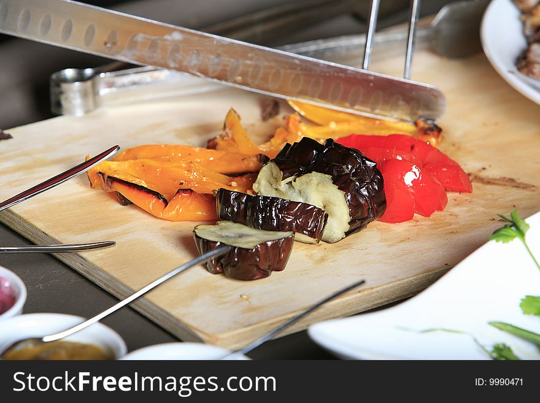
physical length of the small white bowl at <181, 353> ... 6.3 centimetres.
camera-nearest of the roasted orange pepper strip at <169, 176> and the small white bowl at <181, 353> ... The small white bowl.
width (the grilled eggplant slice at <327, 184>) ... 7.8 centimetres.
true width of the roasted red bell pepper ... 6.1 centimetres.
